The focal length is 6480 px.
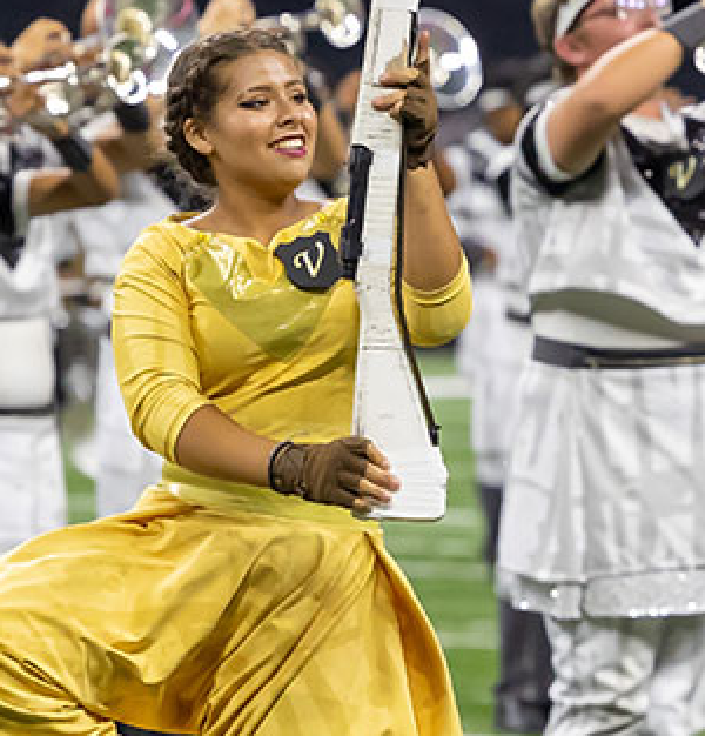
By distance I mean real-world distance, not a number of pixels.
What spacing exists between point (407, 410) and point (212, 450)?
26cm

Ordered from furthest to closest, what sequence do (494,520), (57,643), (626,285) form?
(494,520) → (626,285) → (57,643)

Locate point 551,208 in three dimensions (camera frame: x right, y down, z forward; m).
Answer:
(0.39, -0.32, 12.87)

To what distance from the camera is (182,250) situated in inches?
340

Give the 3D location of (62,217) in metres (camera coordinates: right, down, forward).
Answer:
(-0.81, -0.42, 18.21)

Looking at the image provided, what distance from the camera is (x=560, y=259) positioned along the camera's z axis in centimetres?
1277

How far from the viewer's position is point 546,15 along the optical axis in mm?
13327

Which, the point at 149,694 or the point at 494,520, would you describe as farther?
the point at 494,520

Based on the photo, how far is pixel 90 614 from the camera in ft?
27.7

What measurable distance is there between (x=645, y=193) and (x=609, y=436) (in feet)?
1.79

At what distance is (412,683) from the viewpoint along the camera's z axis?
8867mm

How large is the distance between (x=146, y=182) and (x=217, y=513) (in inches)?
447

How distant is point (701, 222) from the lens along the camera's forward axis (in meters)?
12.7

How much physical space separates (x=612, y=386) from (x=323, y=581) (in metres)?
4.36

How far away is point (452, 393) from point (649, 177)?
139ft

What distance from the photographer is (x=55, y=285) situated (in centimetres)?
1683

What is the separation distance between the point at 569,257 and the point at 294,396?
4139 mm

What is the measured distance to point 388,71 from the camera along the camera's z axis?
828 cm

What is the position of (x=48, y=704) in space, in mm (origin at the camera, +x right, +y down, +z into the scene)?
(-389, 429, 8274)

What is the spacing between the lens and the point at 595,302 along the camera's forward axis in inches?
503

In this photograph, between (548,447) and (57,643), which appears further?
(548,447)

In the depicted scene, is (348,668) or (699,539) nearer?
(348,668)

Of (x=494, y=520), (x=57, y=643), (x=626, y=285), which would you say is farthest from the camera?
(x=494, y=520)
